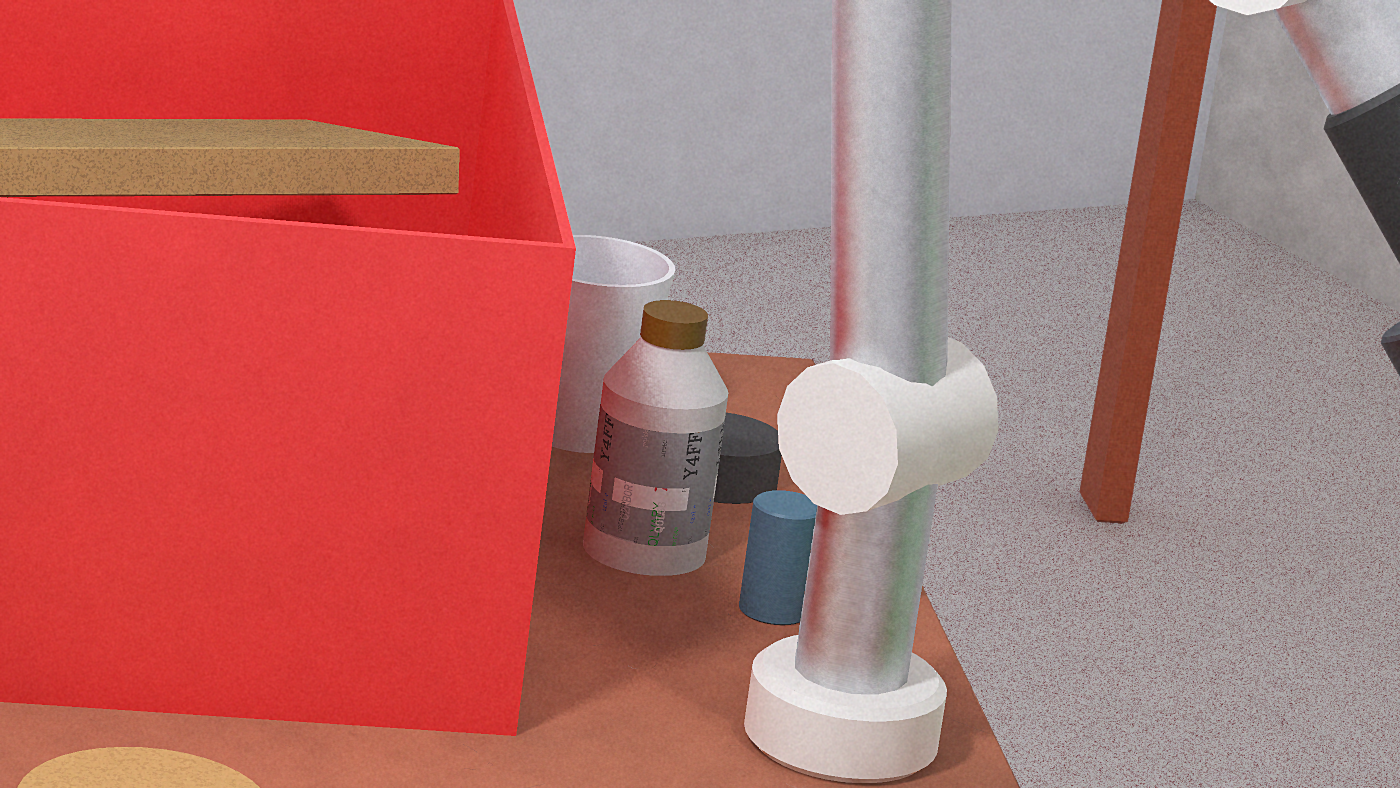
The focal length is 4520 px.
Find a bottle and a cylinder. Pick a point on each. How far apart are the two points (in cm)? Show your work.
Bottle: at (657, 448), depth ≈ 207.1 cm
Cylinder: at (777, 557), depth ≈ 204.5 cm
Difference across the image ≈ 7.3 cm
Depth difference = 207.1 − 204.5 = 2.6 cm
Distance = √(difference across the image² + depth difference²) = √(7.3² + 2.6²) = 7.7 cm
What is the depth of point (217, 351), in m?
1.835
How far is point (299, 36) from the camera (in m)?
2.201
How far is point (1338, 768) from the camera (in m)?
4.030
